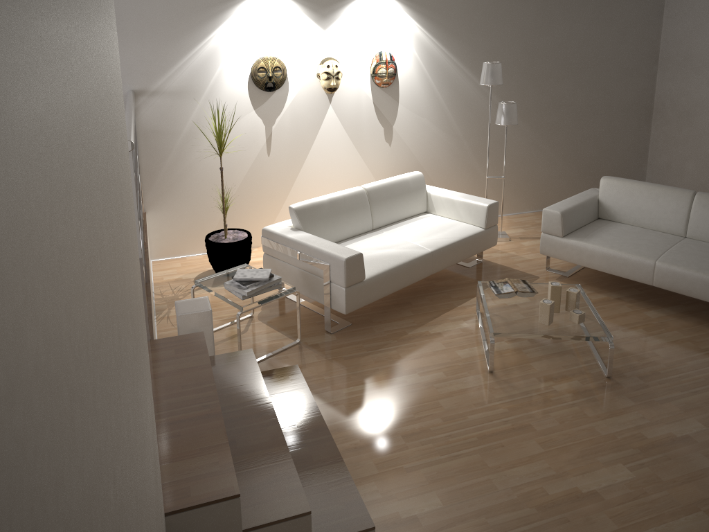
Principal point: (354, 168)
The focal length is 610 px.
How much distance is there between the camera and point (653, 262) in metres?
4.26

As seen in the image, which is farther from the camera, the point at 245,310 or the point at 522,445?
the point at 245,310

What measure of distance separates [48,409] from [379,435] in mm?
3082

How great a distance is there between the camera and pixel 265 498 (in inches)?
89.2

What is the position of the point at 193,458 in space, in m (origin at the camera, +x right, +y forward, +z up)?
(-0.60, 2.26, -1.08)

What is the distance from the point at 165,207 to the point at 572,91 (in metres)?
4.28

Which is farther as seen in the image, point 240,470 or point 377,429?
point 377,429

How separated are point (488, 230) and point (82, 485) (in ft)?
15.8

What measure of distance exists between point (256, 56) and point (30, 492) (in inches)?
205

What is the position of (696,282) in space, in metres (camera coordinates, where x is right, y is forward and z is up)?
(2.30, 4.08, -0.77)

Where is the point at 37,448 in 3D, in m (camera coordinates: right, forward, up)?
(-0.12, 0.22, -0.10)

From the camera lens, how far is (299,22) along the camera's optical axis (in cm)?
530

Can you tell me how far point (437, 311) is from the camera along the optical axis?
4361 millimetres

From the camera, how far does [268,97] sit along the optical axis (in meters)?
5.36

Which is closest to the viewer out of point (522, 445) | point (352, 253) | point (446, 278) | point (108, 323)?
point (108, 323)

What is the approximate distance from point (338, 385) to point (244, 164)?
8.16 feet

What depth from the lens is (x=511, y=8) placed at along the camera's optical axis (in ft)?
19.6

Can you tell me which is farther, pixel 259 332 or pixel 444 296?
pixel 444 296

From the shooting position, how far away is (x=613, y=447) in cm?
296

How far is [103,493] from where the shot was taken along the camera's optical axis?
16.2 inches

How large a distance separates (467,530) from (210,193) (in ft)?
11.8

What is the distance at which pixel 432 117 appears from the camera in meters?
5.93

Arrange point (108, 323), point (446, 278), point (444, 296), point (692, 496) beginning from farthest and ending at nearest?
point (446, 278)
point (444, 296)
point (692, 496)
point (108, 323)
